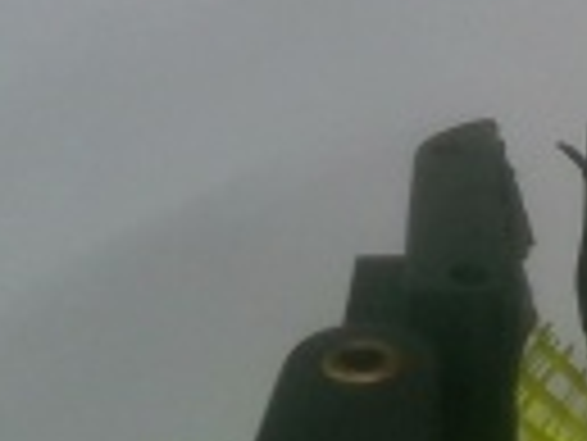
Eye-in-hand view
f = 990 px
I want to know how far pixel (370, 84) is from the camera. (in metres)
Close to 0.182 m.
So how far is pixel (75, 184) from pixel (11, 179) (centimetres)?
Approximately 1.1 cm.
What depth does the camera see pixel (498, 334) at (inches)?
3.2 in or so.
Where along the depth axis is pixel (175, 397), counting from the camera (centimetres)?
Close to 15.2 cm.
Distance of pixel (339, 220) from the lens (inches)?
Around 6.6 in.
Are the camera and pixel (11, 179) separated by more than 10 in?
no
